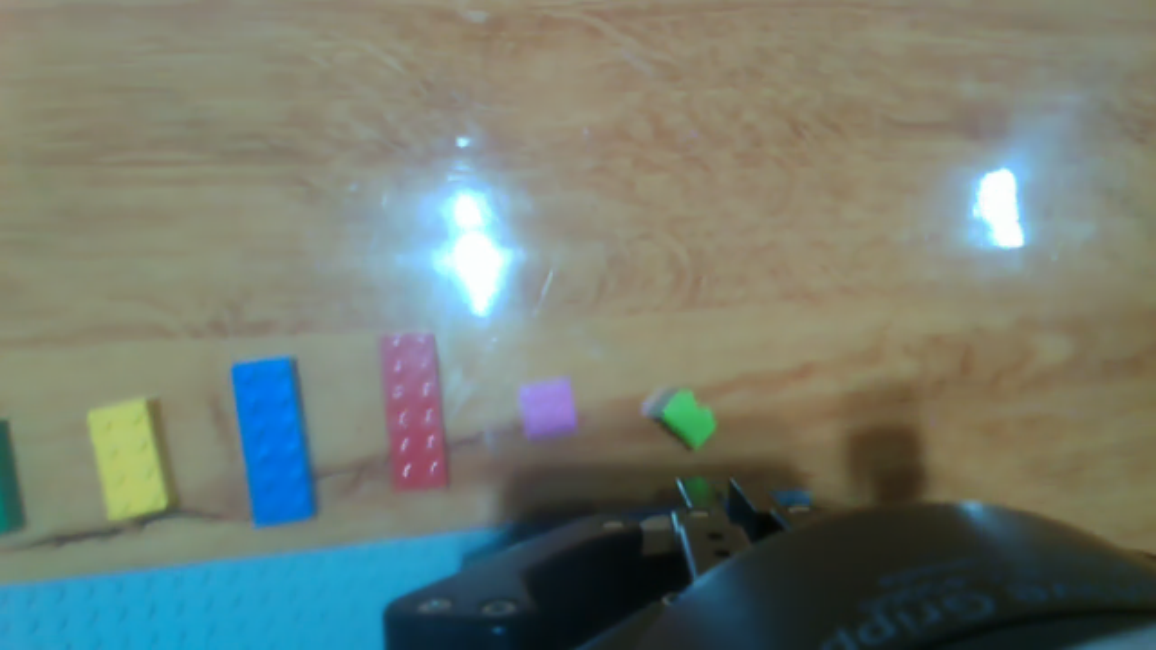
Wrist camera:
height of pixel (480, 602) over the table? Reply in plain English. Pixel (480, 602) is 14.5 cm above the table.
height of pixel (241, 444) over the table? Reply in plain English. Measured up from the table, pixel (241, 444) is at 0.0 cm.
